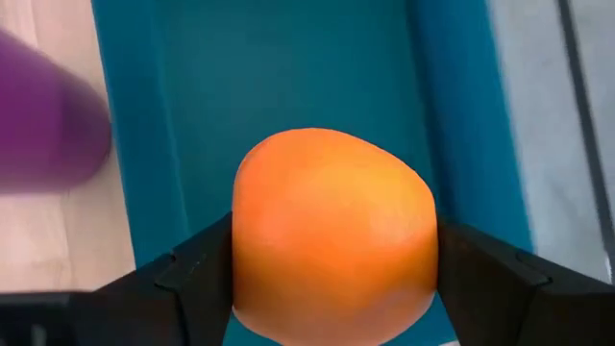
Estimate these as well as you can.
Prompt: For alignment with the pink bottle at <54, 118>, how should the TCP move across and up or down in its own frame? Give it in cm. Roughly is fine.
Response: It's 12cm left and 3cm up in the gripper's frame.

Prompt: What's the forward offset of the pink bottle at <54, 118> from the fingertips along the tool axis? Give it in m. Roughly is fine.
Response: About 0.03m along the axis.

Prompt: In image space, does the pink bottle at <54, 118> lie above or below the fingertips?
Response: The pink bottle at <54, 118> appears above the fingertips in the photo.

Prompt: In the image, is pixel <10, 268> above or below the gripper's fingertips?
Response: In the image, pixel <10, 268> is below the gripper's fingertips.

